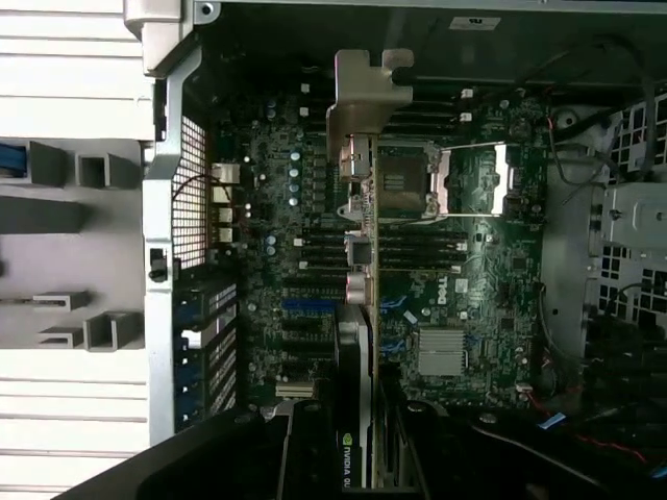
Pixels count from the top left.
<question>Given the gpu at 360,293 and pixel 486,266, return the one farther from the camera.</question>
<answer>pixel 486,266</answer>
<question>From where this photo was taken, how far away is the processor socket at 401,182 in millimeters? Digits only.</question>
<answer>379</answer>
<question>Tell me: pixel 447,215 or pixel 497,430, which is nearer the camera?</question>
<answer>pixel 497,430</answer>
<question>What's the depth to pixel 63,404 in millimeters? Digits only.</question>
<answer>420</answer>
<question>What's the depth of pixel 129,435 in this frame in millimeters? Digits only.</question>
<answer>421</answer>
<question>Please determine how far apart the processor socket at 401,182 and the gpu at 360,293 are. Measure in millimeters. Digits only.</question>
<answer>241</answer>
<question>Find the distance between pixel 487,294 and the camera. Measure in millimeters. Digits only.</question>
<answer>388</answer>
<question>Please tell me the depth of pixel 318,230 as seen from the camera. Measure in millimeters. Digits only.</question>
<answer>381</answer>
